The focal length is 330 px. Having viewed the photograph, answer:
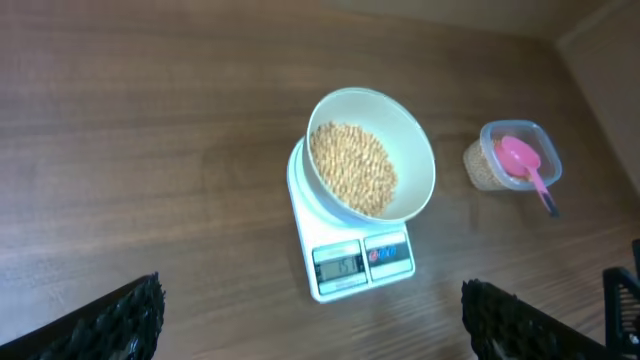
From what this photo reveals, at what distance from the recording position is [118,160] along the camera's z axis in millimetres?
361

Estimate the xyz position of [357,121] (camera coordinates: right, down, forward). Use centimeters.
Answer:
(4.9, -8.0, 43.7)

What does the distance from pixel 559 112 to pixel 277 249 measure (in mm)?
756

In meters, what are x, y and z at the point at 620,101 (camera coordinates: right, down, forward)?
(0.724, -0.192, 0.777)

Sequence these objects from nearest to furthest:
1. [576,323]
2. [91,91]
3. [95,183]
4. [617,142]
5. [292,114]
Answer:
[95,183], [91,91], [292,114], [576,323], [617,142]

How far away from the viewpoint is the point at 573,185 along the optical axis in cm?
66.9

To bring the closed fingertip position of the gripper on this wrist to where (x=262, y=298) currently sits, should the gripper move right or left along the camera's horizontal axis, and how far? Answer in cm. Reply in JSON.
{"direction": "left", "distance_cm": 6.5}

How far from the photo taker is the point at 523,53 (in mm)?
797

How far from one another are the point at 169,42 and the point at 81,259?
0.970 ft

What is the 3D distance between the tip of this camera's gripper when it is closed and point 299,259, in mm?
308

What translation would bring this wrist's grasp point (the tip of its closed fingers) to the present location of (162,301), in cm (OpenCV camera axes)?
(-4.7, 0.3, 0.2)

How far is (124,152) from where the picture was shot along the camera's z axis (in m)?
0.37

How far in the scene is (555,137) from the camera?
2.330ft

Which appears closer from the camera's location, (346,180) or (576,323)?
(346,180)

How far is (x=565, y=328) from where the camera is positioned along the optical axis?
0.07 metres

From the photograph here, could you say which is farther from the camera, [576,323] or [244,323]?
[576,323]

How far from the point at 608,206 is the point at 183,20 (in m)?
0.89

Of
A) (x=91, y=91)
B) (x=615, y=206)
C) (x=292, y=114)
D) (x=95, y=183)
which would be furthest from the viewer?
(x=615, y=206)

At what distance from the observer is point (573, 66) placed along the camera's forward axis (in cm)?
84.7

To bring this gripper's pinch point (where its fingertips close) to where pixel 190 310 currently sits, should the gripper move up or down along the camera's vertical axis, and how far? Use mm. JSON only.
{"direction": "down", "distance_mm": 100}

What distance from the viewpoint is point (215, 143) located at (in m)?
0.41

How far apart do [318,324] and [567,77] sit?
90.7 centimetres

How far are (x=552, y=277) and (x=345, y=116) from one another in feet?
1.50

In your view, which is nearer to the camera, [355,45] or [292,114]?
[292,114]

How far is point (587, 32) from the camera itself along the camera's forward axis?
0.81 m

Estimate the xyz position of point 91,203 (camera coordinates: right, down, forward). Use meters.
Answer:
(-0.240, 0.024, 0.336)

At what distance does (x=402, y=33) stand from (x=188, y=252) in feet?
1.84
